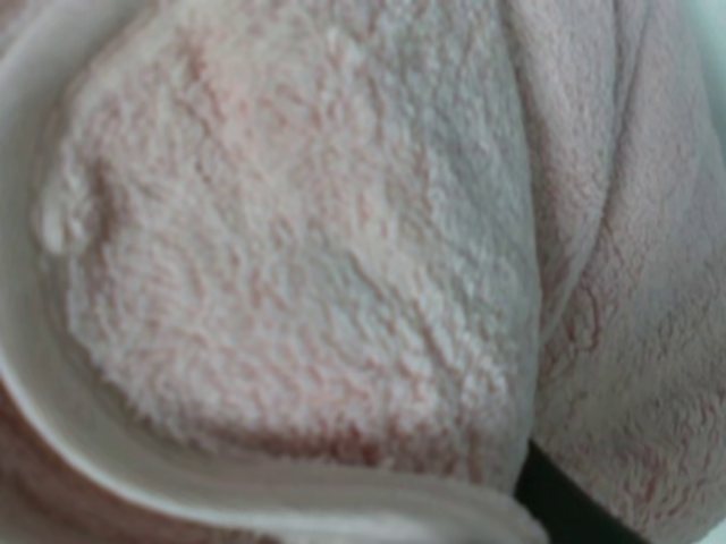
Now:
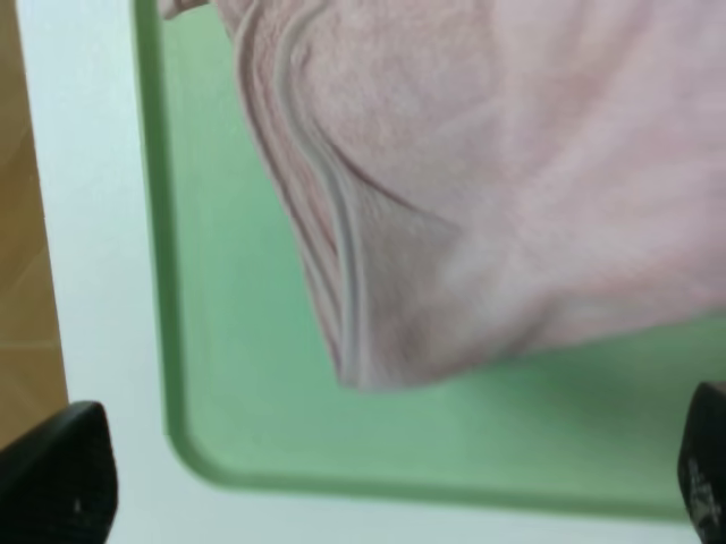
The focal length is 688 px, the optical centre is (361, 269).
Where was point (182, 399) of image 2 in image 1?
out of view
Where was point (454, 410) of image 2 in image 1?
out of view
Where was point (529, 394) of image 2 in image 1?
out of view
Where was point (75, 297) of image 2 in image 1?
out of view
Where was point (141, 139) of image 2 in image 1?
out of view
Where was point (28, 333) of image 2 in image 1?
out of view
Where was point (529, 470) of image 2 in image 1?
out of view
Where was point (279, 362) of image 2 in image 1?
out of view
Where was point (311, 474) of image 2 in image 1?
out of view
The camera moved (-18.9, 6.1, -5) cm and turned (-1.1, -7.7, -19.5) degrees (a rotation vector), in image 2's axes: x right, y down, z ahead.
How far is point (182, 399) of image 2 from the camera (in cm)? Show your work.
In image 1: out of view, so can't triangulate
Depth by eye ≈ 34.0 cm
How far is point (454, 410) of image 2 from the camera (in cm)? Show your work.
In image 1: out of view, so can't triangulate
Depth by eye ≈ 31.0 cm
